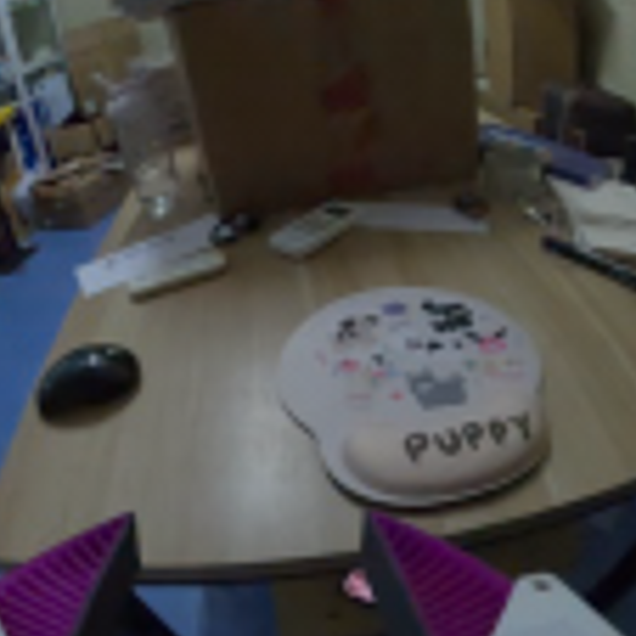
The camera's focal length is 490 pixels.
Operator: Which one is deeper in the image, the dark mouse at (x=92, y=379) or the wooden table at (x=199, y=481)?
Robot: the dark mouse
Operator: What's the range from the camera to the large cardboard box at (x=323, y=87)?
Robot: approx. 60.5 centimetres
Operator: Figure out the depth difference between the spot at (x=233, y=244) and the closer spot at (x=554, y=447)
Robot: approx. 30.2 centimetres
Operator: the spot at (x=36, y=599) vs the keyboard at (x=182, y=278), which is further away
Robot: the keyboard at (x=182, y=278)
